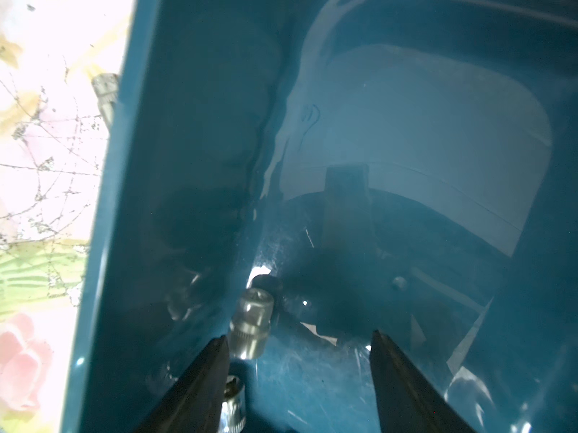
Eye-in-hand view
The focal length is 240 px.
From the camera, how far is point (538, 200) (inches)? Somewhere near 3.5 in.
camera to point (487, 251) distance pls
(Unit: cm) Its depth is about 9.6 cm.
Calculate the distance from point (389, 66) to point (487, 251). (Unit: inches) ~3.2 in
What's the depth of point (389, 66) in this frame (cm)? Its depth is about 9.6 cm.
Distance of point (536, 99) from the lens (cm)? It's about 8.6 cm away.
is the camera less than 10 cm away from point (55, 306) no
